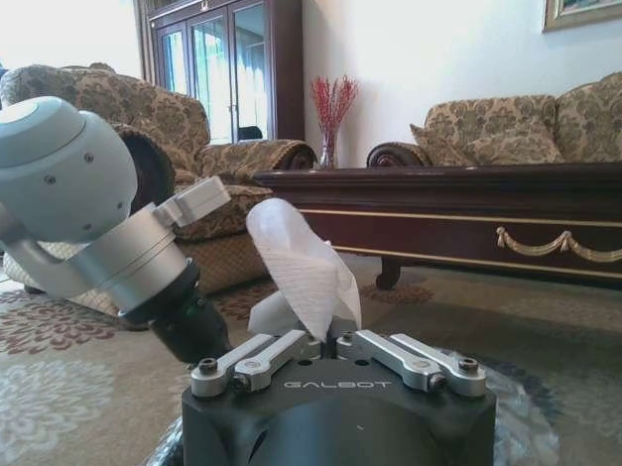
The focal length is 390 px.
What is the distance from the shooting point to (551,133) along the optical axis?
2189mm

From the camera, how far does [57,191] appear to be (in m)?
0.233

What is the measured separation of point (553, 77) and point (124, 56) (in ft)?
11.693

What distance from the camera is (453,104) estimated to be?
2.481 meters

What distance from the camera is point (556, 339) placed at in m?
1.158

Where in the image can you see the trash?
(303,267)

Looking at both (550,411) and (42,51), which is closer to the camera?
(550,411)

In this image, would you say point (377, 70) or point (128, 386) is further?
point (377, 70)

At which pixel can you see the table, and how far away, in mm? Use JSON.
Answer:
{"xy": [468, 209], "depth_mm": 806}

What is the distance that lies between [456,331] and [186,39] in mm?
3470

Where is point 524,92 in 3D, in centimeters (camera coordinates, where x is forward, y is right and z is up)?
(250.5, 136.8, 90.1)

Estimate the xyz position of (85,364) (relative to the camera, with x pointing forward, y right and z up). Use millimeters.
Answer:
(1033, -610, -357)

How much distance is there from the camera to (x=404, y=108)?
2943mm

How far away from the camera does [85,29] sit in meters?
3.350

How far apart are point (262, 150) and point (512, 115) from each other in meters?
1.495

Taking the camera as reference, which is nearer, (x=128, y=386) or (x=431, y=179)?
(x=431, y=179)

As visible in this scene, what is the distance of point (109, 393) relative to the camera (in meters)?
0.894

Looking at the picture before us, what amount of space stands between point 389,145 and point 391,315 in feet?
3.436

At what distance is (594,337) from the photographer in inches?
46.09
